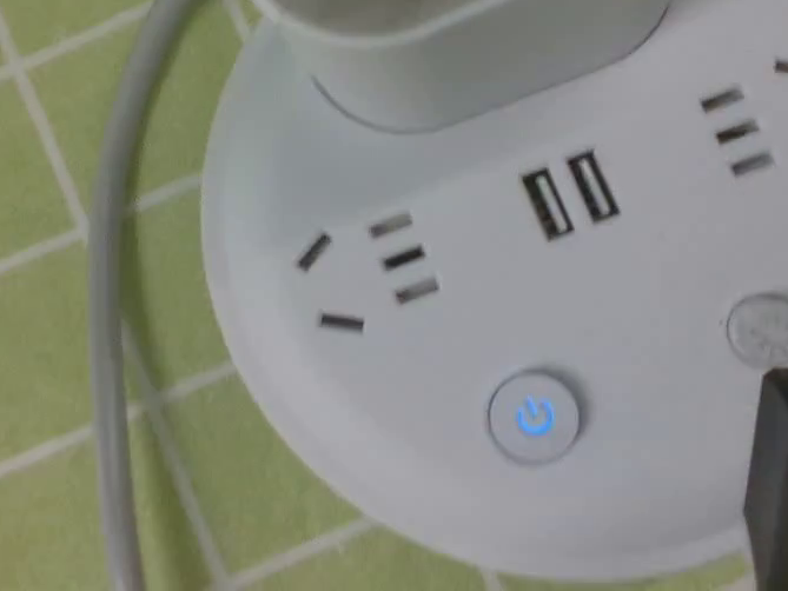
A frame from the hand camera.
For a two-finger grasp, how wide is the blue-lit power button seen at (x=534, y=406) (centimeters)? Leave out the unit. 1.5
